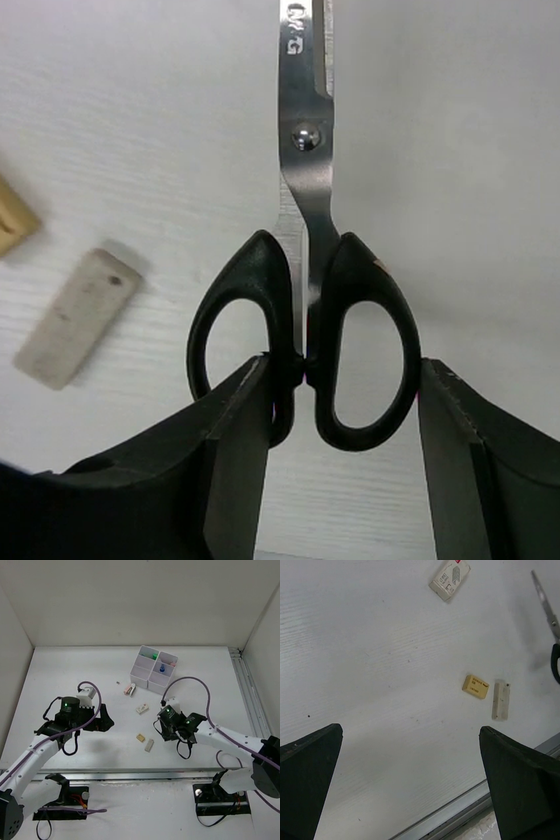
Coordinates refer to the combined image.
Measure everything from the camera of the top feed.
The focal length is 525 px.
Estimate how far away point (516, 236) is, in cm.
19.2
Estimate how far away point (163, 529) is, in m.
0.063
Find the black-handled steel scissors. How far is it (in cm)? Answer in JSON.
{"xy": [309, 339], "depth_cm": 14.0}
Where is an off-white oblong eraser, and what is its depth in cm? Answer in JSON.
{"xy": [77, 316], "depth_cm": 18.1}
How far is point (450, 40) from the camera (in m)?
0.171
